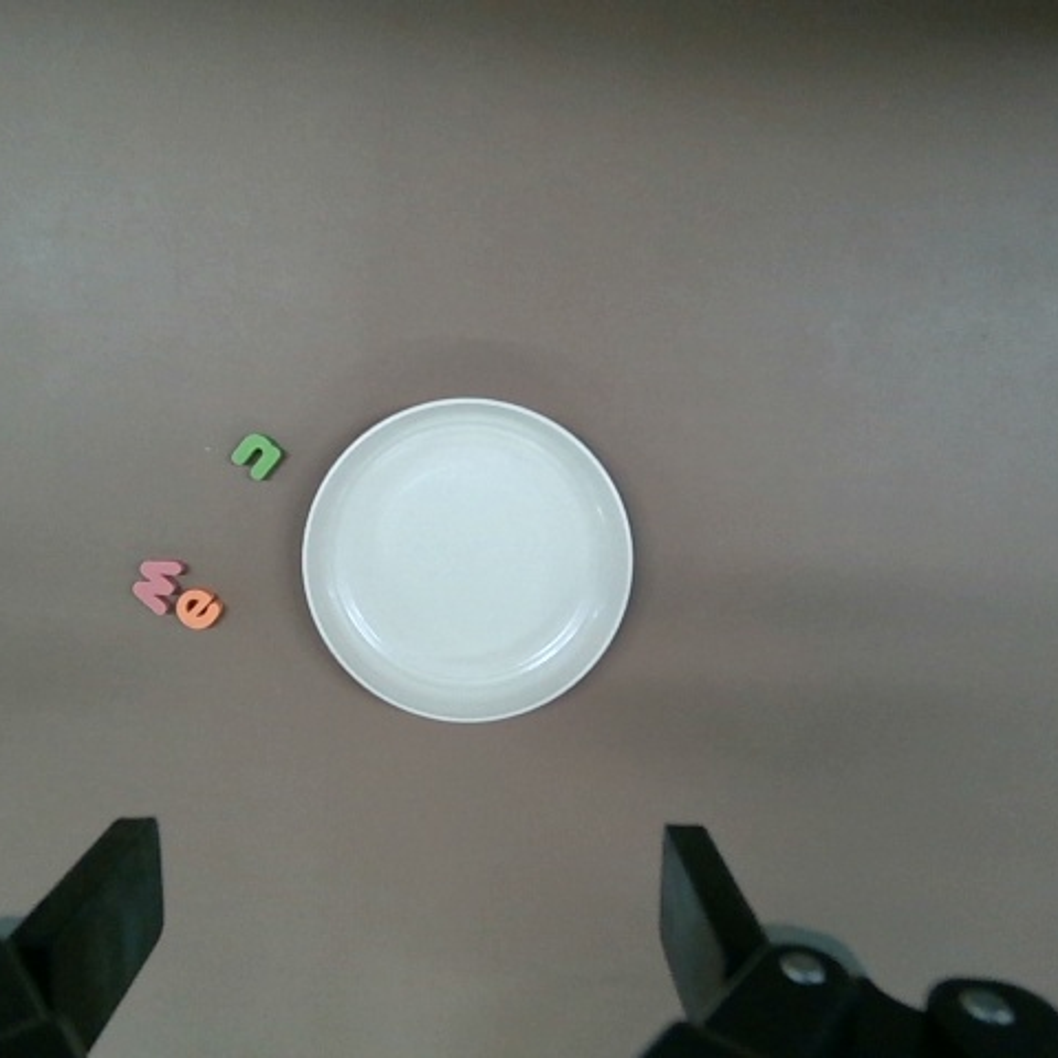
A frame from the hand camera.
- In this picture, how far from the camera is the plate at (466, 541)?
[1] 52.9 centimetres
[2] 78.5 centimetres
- [1] 52.9 centimetres
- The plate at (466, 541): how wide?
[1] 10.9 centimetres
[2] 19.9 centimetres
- [2] 19.9 centimetres
